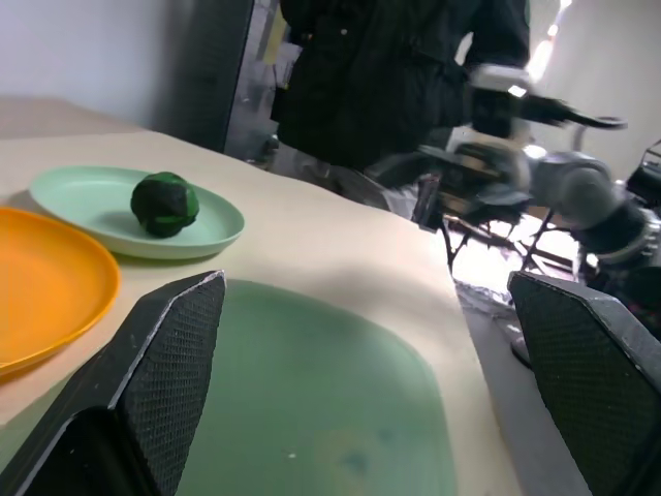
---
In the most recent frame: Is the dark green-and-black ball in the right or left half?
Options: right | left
left

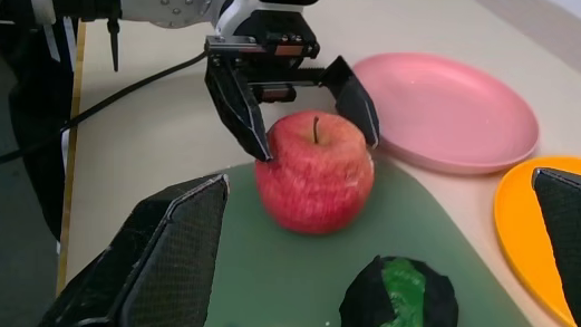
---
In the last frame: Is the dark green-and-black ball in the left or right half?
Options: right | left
right

